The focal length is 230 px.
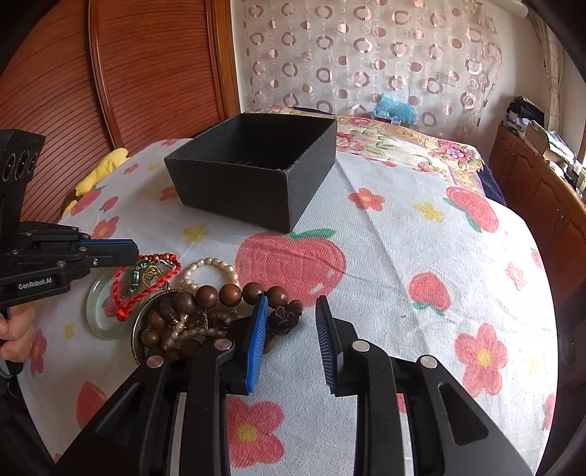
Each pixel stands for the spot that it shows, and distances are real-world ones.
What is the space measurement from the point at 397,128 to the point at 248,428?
1389 mm

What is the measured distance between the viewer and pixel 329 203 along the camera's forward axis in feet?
0.672

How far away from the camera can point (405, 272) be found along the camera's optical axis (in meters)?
0.150

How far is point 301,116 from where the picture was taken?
0.219 meters

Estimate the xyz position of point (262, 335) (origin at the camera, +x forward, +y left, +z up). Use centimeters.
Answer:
(10.0, 1.4, -4.2)

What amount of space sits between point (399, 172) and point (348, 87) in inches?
73.47

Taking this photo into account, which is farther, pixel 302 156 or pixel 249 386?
pixel 302 156

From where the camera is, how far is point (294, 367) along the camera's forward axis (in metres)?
0.113

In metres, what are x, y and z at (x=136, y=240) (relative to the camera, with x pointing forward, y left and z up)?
(0.186, 0.155, 0.006)

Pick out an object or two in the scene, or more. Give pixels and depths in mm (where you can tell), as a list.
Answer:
- yellow cushion (95, 172)
- pale jade bangle (95, 315)
- open black box (234, 198): 174 mm
- pearl bracelet (216, 261)
- wooden panel (147, 73)
- red cord bracelet (147, 278)

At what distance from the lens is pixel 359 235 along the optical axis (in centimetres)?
17.6

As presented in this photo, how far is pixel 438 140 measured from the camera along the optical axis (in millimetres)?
981

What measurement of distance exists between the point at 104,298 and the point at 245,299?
137mm

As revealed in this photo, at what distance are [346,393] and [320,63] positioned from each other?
2150mm

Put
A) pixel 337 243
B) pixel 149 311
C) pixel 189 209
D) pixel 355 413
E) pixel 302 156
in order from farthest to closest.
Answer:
pixel 189 209
pixel 337 243
pixel 302 156
pixel 149 311
pixel 355 413

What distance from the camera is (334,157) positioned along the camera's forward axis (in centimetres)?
24.2

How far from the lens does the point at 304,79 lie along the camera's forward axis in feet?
5.318

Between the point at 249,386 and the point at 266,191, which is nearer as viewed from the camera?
the point at 249,386
